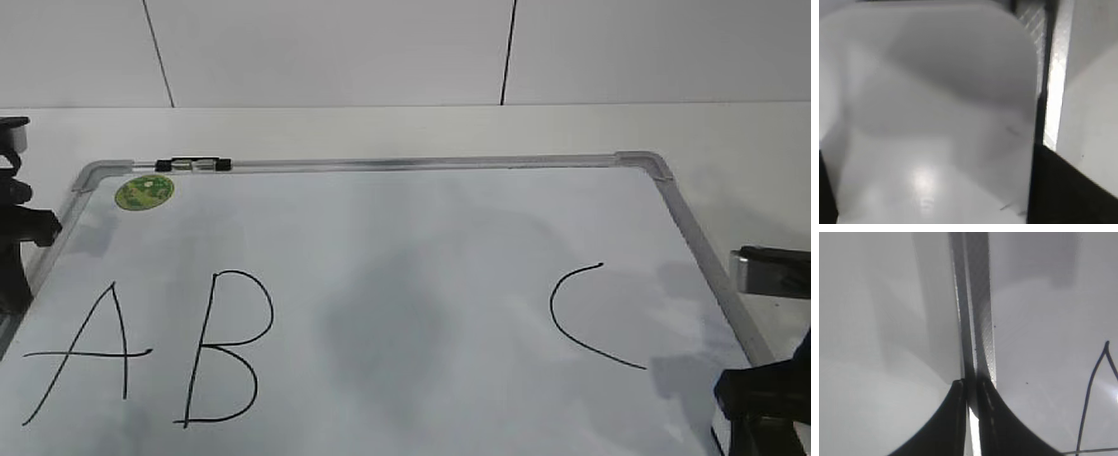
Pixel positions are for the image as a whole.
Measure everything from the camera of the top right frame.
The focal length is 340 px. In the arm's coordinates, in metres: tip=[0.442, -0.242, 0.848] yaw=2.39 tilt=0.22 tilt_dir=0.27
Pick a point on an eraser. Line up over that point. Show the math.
Eraser: at (927, 138)
Going straight down, the gripper lands at: (931, 168)
Offset right in the picture ≈ -0.001 m
Offset up in the picture ≈ 0.024 m
Picture right, in the arm's axes = (cos(yaw), sin(yaw)) = (cos(2.39), sin(2.39)) = (-0.731, 0.683)
Picture up, in the arm's axes = (-sin(yaw), cos(yaw)) = (-0.683, -0.731)
Move = offset right × picture right + offset up × picture up = -0.001 × (-0.731, 0.683) + 0.024 × (-0.683, -0.731) = (-0.016, -0.018) m
New position = tip + move = (0.442, -0.242) + (-0.016, -0.018) = (0.426, -0.260) m
Distance to move = √((-0.016)² + (-0.018)²) = 0.024 m
Lined up to begin with (within 0.02 m)? 0.024 ≥ 0.02, so no
